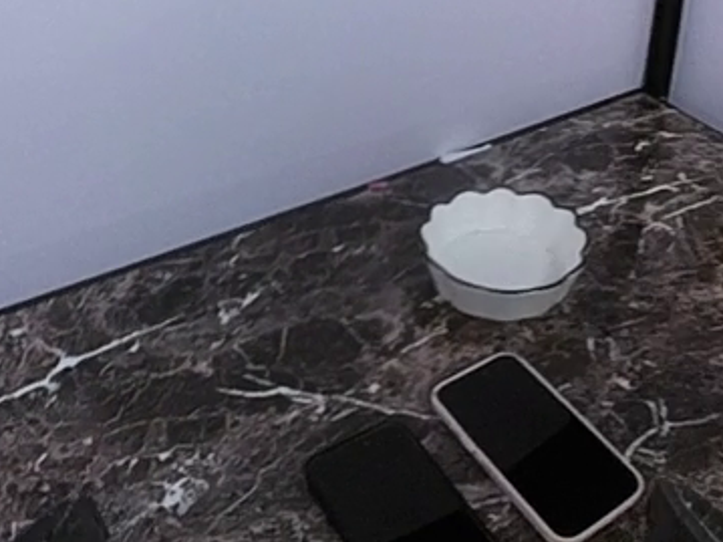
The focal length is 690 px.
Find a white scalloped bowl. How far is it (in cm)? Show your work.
Location: (504, 250)
Opposite edges: (427, 254), (583, 254)
Apparent size = 583 - 427 = 156 px
Real size ≈ 12.7 cm
Distance from the camera = focal length × real size / apparent size = 690 × 12.7 / 156 = 56.2 cm
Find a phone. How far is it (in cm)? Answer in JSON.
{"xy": [534, 444], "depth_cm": 41.7}
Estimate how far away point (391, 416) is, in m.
0.46
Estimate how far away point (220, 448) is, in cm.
43.9
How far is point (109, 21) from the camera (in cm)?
52.7
